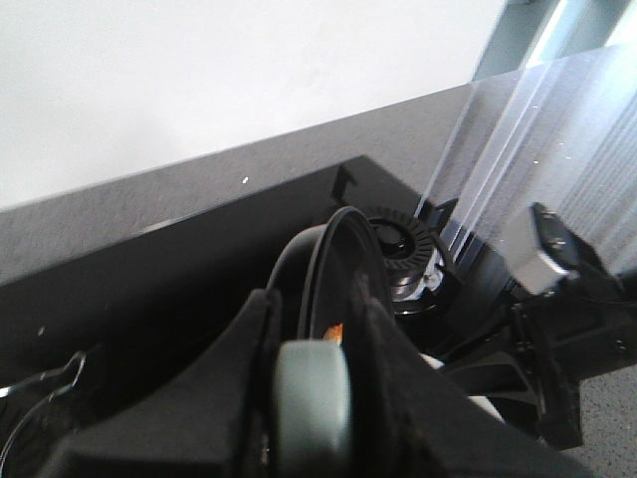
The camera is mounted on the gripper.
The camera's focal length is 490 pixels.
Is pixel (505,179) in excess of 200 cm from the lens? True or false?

false

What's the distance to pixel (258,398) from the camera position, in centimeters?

I'd say 8.0 cm.

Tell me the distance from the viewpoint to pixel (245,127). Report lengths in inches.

27.2 in or so.

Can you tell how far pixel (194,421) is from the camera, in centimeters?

6.1 cm or so.

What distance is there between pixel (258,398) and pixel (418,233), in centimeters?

~52.3 cm

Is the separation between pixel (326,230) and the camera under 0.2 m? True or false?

true

